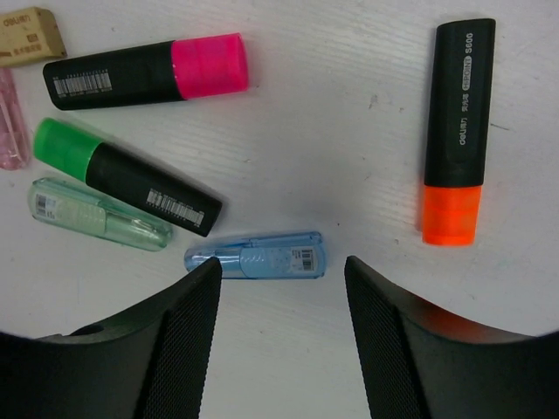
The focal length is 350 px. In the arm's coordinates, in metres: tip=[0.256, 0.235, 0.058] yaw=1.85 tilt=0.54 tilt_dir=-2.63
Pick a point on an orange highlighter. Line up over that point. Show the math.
Orange highlighter: at (458, 131)
Going straight down, the gripper lands at: (296, 216)
Offset right in the image ≈ 0.076 m
Offset up in the image ≈ 0.050 m
Image right, in the arm's axes = (cos(yaw), sin(yaw)) = (cos(1.85), sin(1.85)) = (-0.276, 0.961)
Image up, in the arm's axes = (-sin(yaw), cos(yaw)) = (-0.961, -0.276)
Move = offset right * image right + offset up * image up = 0.076 * (-0.276, 0.961) + 0.050 * (-0.961, -0.276) = (-0.069, 0.059) m
Goal = tip + move = (0.256, 0.235) + (-0.069, 0.059) = (0.187, 0.294) m
Distance to move = sqrt((-0.069)^2 + 0.059^2) = 0.091 m
Lined up before the move (within 0.02 m)? 0.091 >= 0.02, so no
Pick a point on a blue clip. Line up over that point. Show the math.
Blue clip: at (255, 258)
Going straight down, the gripper lands at: (296, 216)
Offset right in the image ≈ -0.022 m
Offset up in the image ≈ -0.022 m
Image right, in the arm's axes = (cos(yaw), sin(yaw)) = (cos(1.85), sin(1.85)) = (-0.276, 0.961)
Image up, in the arm's axes = (-sin(yaw), cos(yaw)) = (-0.961, -0.276)
Move = offset right * image right + offset up * image up = -0.022 * (-0.276, 0.961) + (-0.022) * (-0.961, -0.276) = (0.027, -0.015) m
Goal = tip + move = (0.256, 0.235) + (0.027, -0.015) = (0.283, 0.220) m
Distance to move = sqrt(0.027^2 + (-0.015)^2) = 0.031 m
Lined up before the move (within 0.02 m)? 0.031 >= 0.02, so no
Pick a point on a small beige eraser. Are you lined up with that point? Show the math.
Small beige eraser: at (31, 35)
Going straight down, the gripper lands at: (296, 216)
Offset right in the image ≈ -0.129 m
Offset up in the image ≈ 0.093 m
Image right, in the arm's axes = (cos(yaw), sin(yaw)) = (cos(1.85), sin(1.85)) = (-0.276, 0.961)
Image up, in the arm's axes = (-sin(yaw), cos(yaw)) = (-0.961, -0.276)
Move = offset right * image right + offset up * image up = -0.129 * (-0.276, 0.961) + 0.093 * (-0.961, -0.276) = (-0.054, -0.150) m
Goal = tip + move = (0.256, 0.235) + (-0.054, -0.150) = (0.202, 0.085) m
Distance to move = sqrt((-0.054)^2 + (-0.150)^2) = 0.159 m
Lined up (within 0.02 m)? 0.159 >= 0.02, so no
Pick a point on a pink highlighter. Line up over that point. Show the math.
Pink highlighter: at (147, 72)
Going straight down, the gripper lands at: (296, 216)
Offset right in the image ≈ -0.070 m
Offset up in the image ≈ 0.075 m
Image right, in the arm's axes = (cos(yaw), sin(yaw)) = (cos(1.85), sin(1.85)) = (-0.276, 0.961)
Image up, in the arm's axes = (-sin(yaw), cos(yaw)) = (-0.961, -0.276)
Move = offset right * image right + offset up * image up = -0.070 * (-0.276, 0.961) + 0.075 * (-0.961, -0.276) = (-0.053, -0.088) m
Goal = tip + move = (0.256, 0.235) + (-0.053, -0.088) = (0.203, 0.147) m
Distance to move = sqrt((-0.053)^2 + (-0.088)^2) = 0.103 m
Lined up before the move (within 0.02 m)? 0.103 >= 0.02, so no
